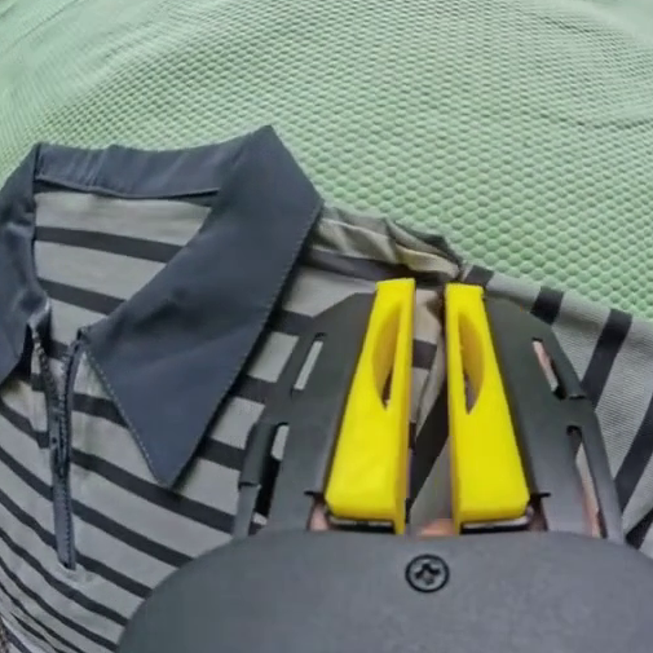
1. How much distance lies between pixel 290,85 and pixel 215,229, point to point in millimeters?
118 millimetres.
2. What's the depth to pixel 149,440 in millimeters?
197 millimetres.
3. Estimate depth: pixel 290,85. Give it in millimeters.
224 millimetres.
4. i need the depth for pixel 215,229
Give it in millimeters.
201 millimetres.
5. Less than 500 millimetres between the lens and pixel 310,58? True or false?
True.
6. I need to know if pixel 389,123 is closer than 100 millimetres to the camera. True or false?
False.
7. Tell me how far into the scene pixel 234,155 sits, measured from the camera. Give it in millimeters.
210 millimetres.
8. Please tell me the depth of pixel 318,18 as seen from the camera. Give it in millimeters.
233 millimetres.
